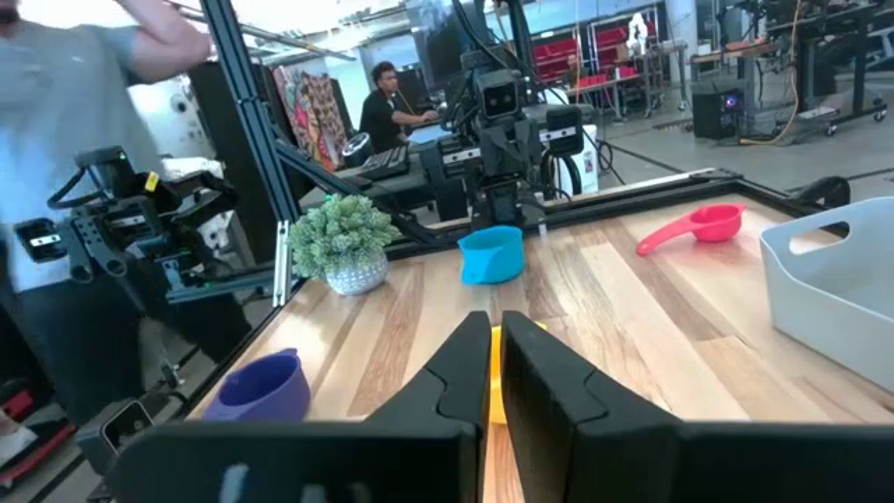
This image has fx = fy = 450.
[request] For the basket located at [845, 312], what's the left/right correction for the gripper? Use a full sentence.
[reply] Laterally, the basket located at [845, 312] lies away from the gripper tips by 0.260 meters right.
[request] How far is the basket located at [845, 312] beyond where the jaws currently end, along the gripper axis? Use a full sentence.
[reply] The remaining forward travel before the fingers are even with the basket located at [845, 312] is 0.178 meters.
